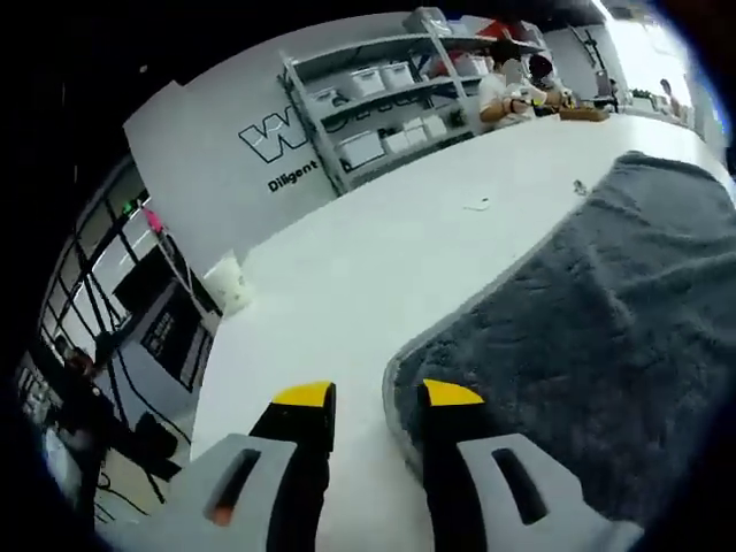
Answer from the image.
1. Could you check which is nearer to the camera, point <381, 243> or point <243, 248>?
point <381, 243>
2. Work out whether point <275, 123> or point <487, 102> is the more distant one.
point <275, 123>
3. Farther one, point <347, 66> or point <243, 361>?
point <347, 66>
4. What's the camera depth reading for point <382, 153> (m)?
~2.12 m
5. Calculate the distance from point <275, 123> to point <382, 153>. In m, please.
~1.13 m
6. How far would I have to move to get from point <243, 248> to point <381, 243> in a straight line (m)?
~2.32 m
